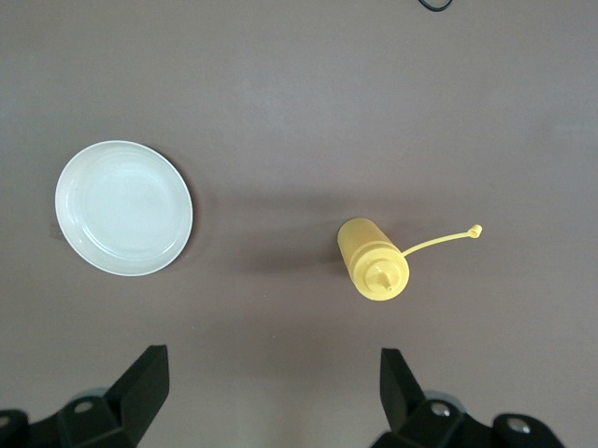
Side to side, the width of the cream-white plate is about 0.197 m.
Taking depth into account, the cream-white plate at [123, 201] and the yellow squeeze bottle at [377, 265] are 0.384 m apart.
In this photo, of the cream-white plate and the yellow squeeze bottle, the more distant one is the cream-white plate.
